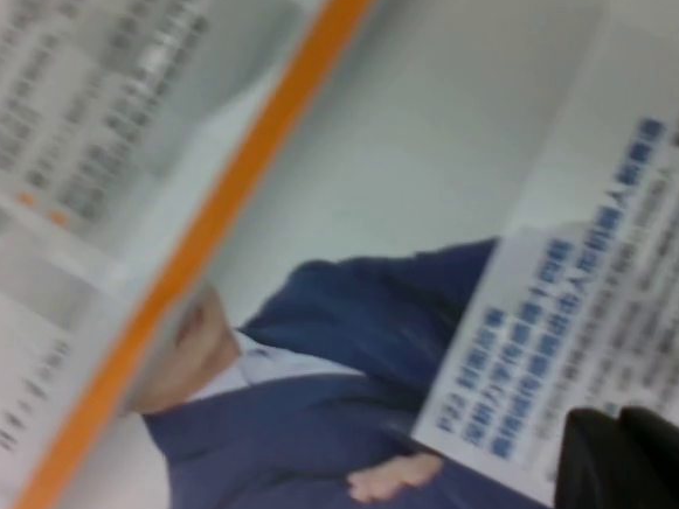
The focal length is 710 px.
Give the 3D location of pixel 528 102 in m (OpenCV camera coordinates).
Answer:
(0.042, -0.034, 0.161)

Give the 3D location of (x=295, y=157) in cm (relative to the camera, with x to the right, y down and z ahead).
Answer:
(-1.1, -2.5, 17.9)

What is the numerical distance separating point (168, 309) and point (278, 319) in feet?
0.100

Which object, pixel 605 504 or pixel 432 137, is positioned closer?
pixel 605 504

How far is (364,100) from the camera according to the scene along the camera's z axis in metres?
0.173

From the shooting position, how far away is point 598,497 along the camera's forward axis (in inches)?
3.66

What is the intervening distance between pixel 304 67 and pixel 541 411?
3.93 inches

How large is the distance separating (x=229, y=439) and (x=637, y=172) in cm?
11.7

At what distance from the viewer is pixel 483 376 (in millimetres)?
161

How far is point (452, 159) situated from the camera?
16.6cm

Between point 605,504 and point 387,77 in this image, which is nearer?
point 605,504

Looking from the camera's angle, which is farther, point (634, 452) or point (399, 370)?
point (399, 370)

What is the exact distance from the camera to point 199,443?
18.6cm

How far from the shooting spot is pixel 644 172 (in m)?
0.152

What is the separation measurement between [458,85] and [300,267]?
5.8 centimetres

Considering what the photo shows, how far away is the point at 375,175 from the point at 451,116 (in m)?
0.022

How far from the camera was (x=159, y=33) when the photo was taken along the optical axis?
0.633 ft

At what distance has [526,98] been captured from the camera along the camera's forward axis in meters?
0.161

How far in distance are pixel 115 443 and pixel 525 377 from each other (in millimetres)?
112

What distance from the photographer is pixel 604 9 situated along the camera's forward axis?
6.16 inches

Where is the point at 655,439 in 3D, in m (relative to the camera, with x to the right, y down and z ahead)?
(0.045, 0.027, 0.102)
